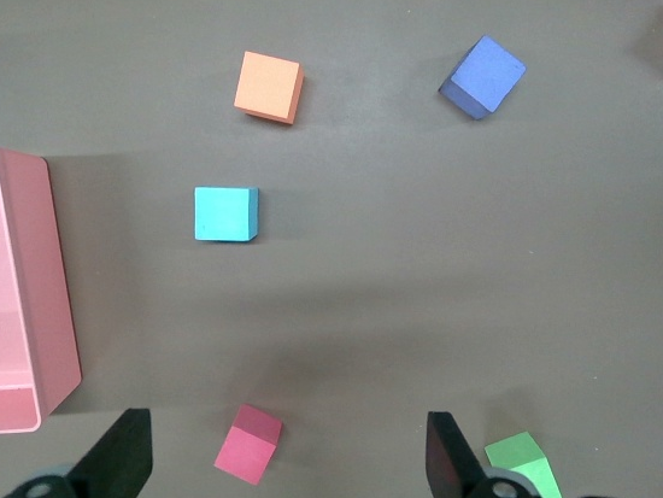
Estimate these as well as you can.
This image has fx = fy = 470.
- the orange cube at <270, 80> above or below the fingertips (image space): above
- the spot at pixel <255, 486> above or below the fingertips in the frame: below
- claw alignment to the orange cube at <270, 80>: 4.4 cm to the left, then 21.0 cm up
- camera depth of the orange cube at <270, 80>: 50.3 cm
